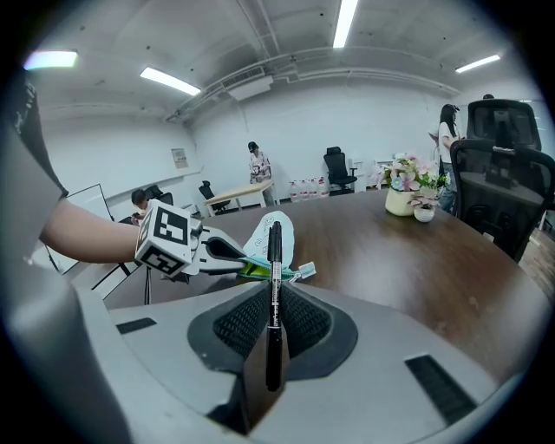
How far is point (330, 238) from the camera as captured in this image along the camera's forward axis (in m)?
0.334

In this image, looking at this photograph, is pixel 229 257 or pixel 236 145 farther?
pixel 236 145

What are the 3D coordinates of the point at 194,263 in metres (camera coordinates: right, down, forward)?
(-0.136, 0.073, 0.188)

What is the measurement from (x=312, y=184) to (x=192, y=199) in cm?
326.0

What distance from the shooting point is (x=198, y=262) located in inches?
7.63

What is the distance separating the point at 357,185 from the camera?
2772mm

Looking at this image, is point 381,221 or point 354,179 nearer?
point 381,221

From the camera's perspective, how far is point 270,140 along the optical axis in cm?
301.0

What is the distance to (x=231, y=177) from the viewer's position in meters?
3.572

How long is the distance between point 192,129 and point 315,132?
11.750ft

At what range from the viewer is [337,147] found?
105.00 inches

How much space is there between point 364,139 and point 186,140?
4808 mm

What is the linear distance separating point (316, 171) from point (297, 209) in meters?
2.890

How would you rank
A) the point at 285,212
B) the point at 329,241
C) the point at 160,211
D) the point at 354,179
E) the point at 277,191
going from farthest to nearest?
the point at 277,191, the point at 354,179, the point at 285,212, the point at 329,241, the point at 160,211

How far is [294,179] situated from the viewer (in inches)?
129.21

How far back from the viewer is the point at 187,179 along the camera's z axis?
3201 mm

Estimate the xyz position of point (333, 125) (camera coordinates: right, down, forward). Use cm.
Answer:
(132.0, -221.0, 257.7)
